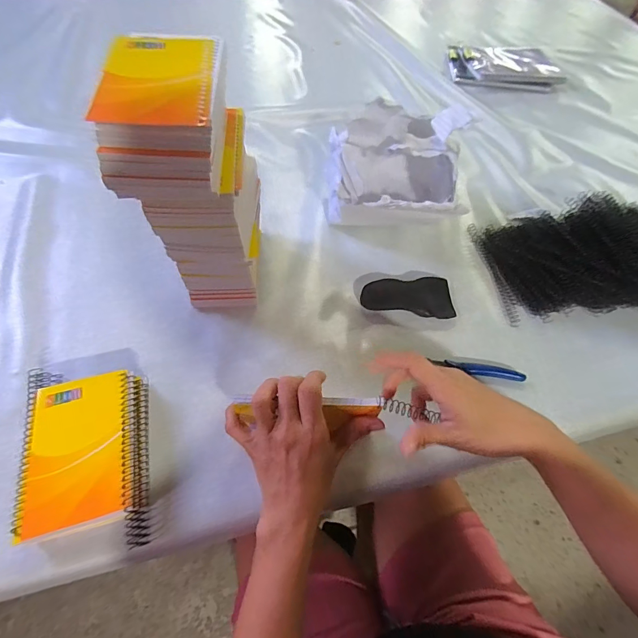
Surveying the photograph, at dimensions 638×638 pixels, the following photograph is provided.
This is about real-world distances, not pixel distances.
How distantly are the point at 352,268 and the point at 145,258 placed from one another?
289 mm

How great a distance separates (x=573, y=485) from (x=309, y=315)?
30.5 centimetres

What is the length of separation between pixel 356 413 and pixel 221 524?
16.1 centimetres

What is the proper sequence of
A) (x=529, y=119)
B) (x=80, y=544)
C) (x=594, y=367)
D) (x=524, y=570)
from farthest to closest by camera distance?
(x=524, y=570) > (x=529, y=119) > (x=594, y=367) > (x=80, y=544)

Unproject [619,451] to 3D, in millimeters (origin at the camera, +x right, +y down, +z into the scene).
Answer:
(975, 428, 1161)

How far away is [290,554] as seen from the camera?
29.4 cm

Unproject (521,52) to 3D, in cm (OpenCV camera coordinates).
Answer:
(46.4, -61.1, 80.7)

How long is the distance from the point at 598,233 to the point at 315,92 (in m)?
0.615

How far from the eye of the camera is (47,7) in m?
0.900

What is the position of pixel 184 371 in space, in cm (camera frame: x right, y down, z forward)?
(-15.2, 5.9, 41.4)

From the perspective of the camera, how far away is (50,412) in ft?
1.143

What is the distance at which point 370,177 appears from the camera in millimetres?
566

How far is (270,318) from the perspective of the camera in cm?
45.2

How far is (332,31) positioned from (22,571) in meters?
1.086

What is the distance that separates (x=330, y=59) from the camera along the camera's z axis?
0.817 meters

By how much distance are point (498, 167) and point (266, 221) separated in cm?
42.3

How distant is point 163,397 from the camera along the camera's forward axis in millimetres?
397

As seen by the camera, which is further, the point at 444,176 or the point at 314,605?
the point at 444,176

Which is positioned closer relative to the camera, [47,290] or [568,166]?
[47,290]

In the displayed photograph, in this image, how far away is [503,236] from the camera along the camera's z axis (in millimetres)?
522

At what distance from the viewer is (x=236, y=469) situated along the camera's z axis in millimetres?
364

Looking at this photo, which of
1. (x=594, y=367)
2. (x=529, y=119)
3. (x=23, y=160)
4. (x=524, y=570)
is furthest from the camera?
(x=524, y=570)

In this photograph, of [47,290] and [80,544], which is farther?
[47,290]
